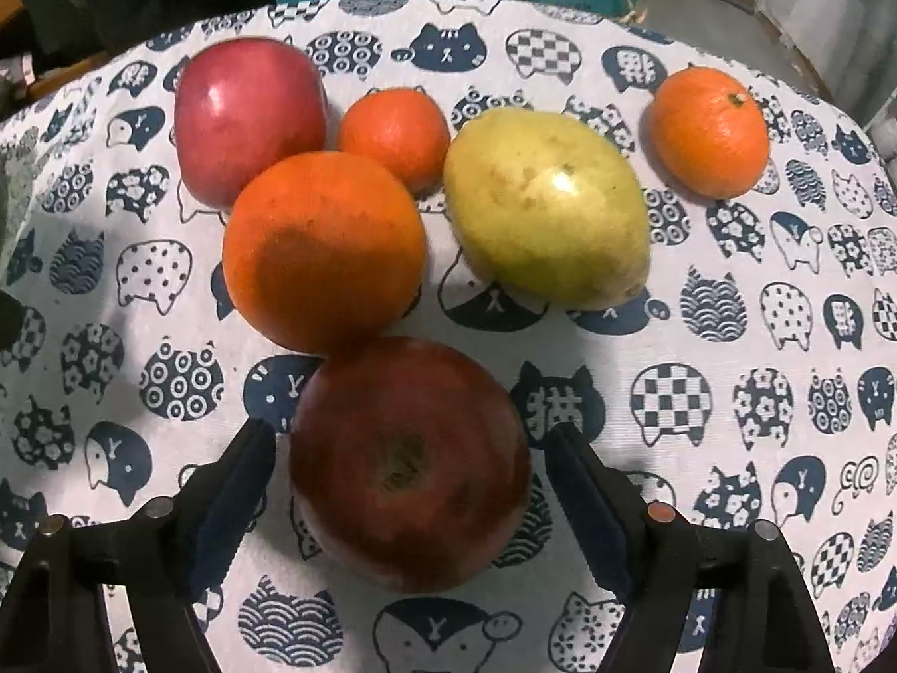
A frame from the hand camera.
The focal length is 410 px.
[request] Name the side of the red apple @ (250,120) where the dark apple @ (409,462) is, left or right.
[reply] right
[request] If you slide a card upward over the picture from the bottom, which of the big orange @ (323,250) or the red apple @ (250,120) disappears later?
[reply] the red apple
[request] Suppose the photo is turned upside down. Does the big orange @ (323,250) end up nearer the bottom than the red apple @ (250,120)?
[reply] no
[request] Suppose someone rolled the red apple @ (250,120) directly at the dark apple @ (409,462). Would it head toward the left or right of the photo?
[reply] right
